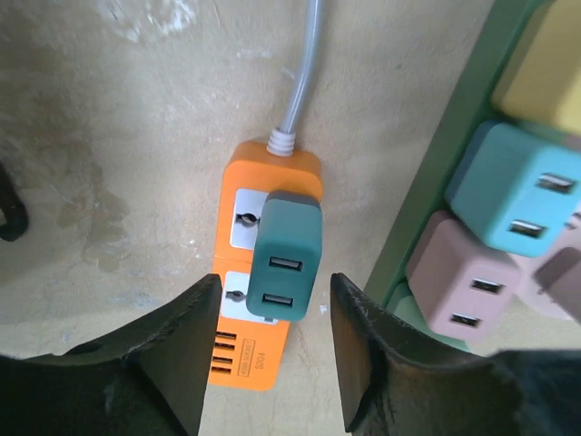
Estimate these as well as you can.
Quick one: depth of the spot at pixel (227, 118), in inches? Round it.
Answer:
Around 7 in
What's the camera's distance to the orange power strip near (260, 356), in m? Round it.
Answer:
Around 0.22 m
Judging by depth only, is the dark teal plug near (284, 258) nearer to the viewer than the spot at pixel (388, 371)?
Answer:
Nope
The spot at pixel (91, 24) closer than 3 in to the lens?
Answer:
Nope
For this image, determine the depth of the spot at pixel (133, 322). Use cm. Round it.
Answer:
Around 9 cm
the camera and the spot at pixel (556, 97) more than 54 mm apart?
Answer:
Yep
